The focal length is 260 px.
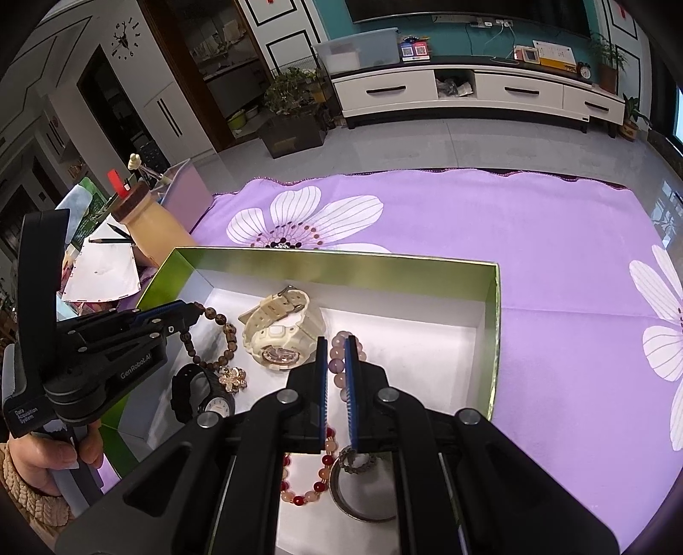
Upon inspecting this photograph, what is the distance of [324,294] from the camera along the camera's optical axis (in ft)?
0.650

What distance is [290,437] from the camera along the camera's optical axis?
0.215 feet

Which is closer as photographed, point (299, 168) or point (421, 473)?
point (421, 473)

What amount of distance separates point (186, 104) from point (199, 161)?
686 mm

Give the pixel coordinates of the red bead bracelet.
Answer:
[310, 495]

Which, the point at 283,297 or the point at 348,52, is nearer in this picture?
the point at 283,297

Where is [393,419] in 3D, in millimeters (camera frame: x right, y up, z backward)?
(17, -43, -71)

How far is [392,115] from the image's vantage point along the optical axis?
4.545 feet

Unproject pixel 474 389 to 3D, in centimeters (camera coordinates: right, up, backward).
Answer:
(7.9, -6.4, -12.6)

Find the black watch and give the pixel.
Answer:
[205,397]

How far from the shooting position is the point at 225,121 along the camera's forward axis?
2.205 m

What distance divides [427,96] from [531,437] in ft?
5.369

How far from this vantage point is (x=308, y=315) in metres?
0.182

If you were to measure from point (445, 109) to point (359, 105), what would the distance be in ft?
1.723

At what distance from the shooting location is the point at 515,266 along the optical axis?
0.616 ft

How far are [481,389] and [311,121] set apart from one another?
5.293ft

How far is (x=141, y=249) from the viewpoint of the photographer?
280 millimetres

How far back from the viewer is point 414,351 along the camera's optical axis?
17.5cm

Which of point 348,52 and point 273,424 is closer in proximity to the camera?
point 273,424

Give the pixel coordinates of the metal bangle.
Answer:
(359, 495)

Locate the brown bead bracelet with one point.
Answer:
(222,337)

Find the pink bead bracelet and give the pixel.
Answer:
[340, 363]
